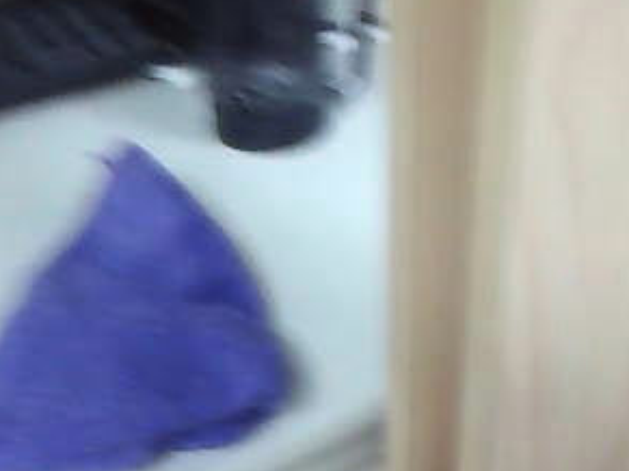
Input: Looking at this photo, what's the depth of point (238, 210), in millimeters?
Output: approximately 519 mm
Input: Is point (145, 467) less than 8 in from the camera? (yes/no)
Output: no
